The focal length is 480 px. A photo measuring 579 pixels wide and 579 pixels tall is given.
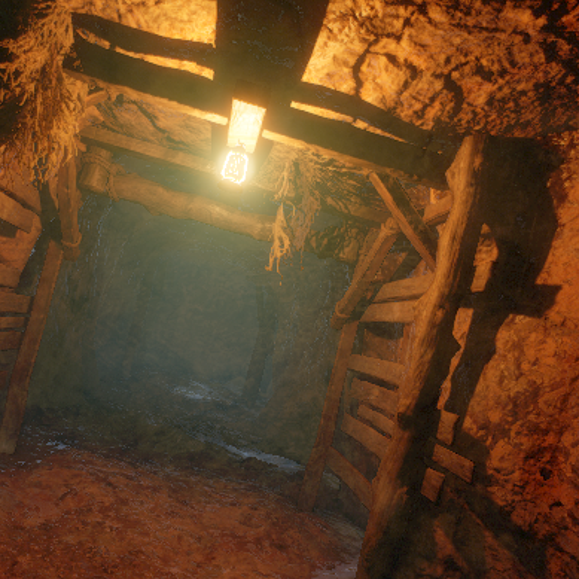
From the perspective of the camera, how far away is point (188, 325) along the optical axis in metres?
20.1

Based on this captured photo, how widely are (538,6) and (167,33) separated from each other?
8.84 feet

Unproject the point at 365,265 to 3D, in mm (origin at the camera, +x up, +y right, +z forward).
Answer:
(272, 938, 6121)

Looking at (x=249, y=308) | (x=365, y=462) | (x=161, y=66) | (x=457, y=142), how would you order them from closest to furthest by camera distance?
1. (x=161, y=66)
2. (x=457, y=142)
3. (x=365, y=462)
4. (x=249, y=308)

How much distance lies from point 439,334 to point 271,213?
17.7ft

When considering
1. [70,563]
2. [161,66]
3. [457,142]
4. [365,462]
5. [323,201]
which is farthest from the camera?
[365,462]

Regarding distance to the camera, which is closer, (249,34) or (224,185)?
(249,34)

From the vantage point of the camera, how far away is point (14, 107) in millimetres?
3810

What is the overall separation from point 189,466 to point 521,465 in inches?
213

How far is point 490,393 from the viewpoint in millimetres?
3948

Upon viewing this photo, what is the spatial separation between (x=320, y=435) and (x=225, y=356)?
46.7 feet

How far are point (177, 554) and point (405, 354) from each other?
3166 mm

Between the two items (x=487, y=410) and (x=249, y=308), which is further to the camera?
(x=249, y=308)

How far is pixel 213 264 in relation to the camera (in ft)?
59.2

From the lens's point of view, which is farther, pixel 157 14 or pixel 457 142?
pixel 457 142

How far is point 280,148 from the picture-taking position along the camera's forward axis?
18.7 feet

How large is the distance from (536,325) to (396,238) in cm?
217

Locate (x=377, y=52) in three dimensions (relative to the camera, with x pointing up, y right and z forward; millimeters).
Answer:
(1706, 626, 3707)

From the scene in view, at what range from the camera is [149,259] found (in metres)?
14.9

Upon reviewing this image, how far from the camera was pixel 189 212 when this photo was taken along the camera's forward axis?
6716 mm

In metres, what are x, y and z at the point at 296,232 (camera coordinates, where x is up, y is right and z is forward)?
(0.68, 0.08, 6.02)

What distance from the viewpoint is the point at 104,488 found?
5301 millimetres

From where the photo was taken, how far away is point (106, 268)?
446 inches
